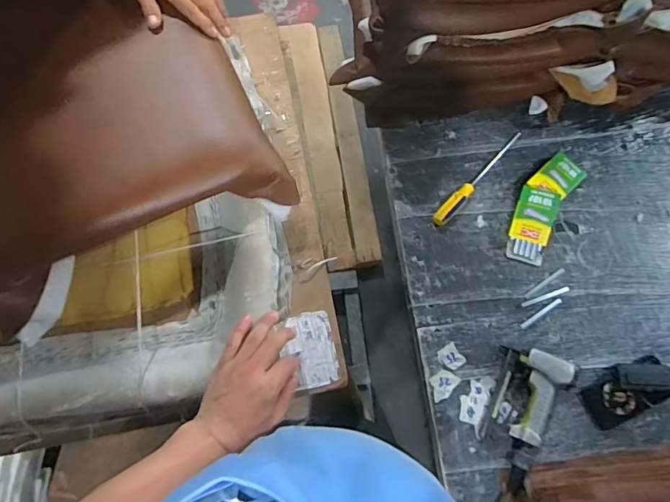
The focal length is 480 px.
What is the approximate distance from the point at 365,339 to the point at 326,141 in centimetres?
72.1

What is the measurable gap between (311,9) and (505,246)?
149.5cm

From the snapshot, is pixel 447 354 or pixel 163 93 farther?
pixel 447 354

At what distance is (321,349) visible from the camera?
67.6 centimetres

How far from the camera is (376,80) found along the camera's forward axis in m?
0.947

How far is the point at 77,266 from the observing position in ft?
2.126

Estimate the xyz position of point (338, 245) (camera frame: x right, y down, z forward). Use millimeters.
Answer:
(9, -21, 1686)

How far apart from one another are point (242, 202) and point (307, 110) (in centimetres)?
121.2

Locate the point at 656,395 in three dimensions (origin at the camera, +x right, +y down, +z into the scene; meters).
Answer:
(0.598, 0.266, 0.941)

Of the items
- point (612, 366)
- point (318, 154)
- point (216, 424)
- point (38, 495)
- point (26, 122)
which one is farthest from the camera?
point (318, 154)

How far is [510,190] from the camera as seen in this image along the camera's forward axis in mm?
1036

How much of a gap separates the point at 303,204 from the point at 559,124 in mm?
671

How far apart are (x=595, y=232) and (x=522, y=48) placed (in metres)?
0.408

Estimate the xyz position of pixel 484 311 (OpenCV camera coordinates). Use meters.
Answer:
(0.298, 0.118, 0.978)

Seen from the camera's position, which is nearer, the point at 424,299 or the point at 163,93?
the point at 163,93

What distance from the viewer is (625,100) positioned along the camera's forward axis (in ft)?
3.352

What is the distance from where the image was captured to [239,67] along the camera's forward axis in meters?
0.754

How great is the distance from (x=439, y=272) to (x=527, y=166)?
302mm

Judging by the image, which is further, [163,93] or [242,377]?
[163,93]

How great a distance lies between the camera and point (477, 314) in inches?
38.49

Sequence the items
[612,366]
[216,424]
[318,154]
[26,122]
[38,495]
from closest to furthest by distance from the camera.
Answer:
[216,424], [26,122], [612,366], [38,495], [318,154]

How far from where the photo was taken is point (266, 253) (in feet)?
2.113

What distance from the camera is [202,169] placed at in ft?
1.962
